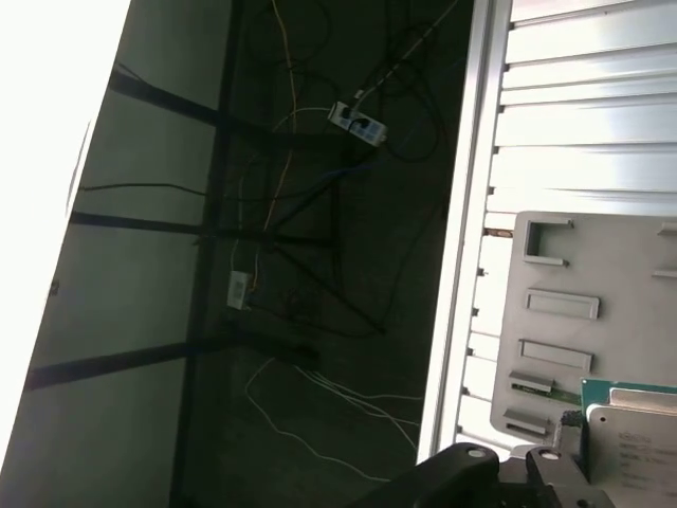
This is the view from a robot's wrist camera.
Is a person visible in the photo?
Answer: No.
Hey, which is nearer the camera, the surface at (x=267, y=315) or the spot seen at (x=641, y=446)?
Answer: The spot seen at (x=641, y=446)
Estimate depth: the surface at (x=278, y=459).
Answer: ~49.5 inches
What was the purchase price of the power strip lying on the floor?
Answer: The photo cannot show that.
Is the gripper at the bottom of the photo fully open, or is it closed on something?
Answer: It appears closed on something.
